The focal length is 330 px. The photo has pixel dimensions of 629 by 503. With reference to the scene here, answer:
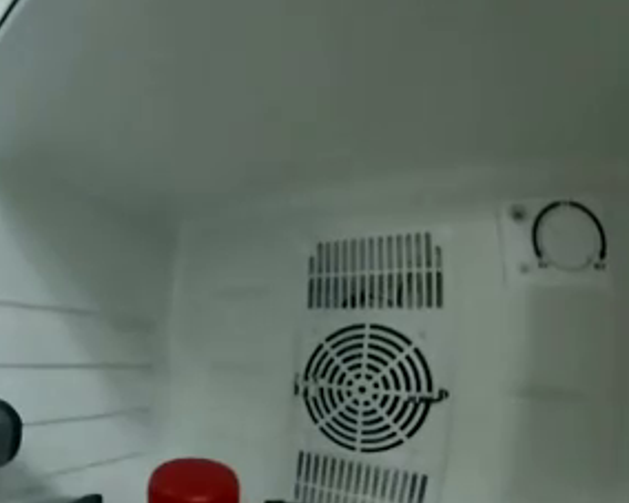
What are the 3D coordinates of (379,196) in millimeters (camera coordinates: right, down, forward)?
(44, -37, 238)

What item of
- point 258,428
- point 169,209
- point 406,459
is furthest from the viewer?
point 169,209

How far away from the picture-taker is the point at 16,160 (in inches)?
6.10

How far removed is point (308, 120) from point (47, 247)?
0.590 feet

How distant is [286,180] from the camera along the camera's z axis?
232 millimetres

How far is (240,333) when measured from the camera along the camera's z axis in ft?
0.820

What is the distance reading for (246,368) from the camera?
24.0cm

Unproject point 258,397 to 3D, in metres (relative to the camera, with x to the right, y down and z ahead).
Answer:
(-0.037, 0.108, 0.232)

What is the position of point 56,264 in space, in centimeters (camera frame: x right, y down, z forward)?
(-16.9, 0.1, 17.9)

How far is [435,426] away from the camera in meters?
0.188

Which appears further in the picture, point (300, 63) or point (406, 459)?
point (406, 459)

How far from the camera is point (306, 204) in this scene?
0.255m

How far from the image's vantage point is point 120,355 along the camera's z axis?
0.218 m

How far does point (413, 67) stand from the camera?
14.3 cm

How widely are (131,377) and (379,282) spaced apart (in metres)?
0.202

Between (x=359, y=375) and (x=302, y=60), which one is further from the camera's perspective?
(x=359, y=375)

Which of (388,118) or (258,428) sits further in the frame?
(258,428)

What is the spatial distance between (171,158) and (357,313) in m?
0.153

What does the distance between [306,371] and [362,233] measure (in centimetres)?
10.0

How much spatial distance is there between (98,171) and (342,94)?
154 mm

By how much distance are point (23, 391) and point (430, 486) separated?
26.6 cm

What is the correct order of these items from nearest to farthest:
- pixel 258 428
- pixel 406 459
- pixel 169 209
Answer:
pixel 406 459
pixel 258 428
pixel 169 209

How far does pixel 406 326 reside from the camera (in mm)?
211
